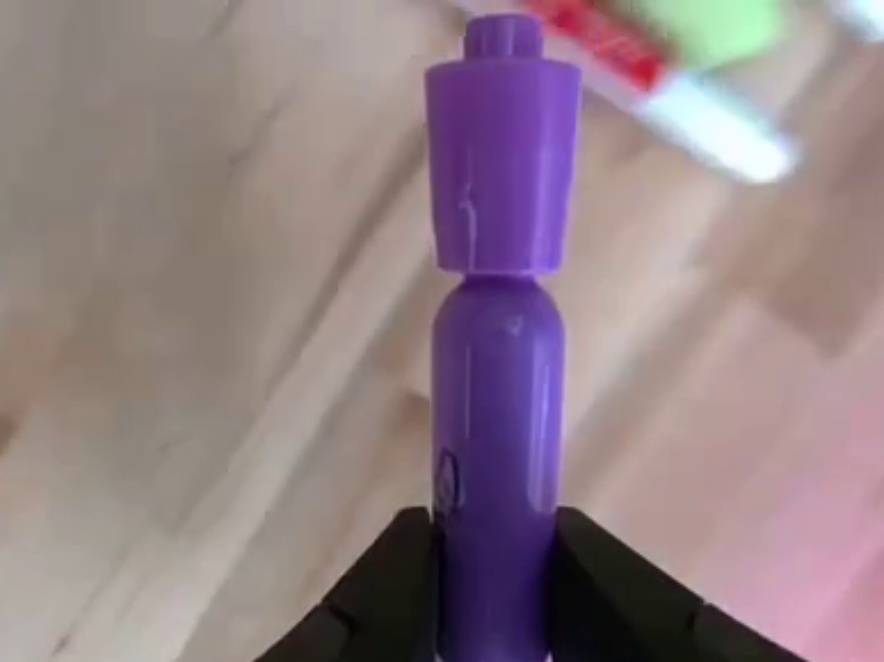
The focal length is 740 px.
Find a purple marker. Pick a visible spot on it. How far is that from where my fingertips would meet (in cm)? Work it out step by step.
Where the fingertips would meet: at (498, 536), depth ≈ 10.9 cm
Purple marker: at (505, 92), depth ≈ 8.4 cm
Forward = object depth - fingertip depth = 8.4 - 10.9 = -2.5 cm
Right of the fingertips ≈ -0.2 cm
Down from the fingertips ≈ -5.5 cm
Total distance = √(forward² + right² + down²) = √((-2.5)² + (-0.2)² + (-5.5)²) = 6.0 cm
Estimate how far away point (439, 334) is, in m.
0.09
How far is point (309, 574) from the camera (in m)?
0.14
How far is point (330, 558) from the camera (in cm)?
14.3
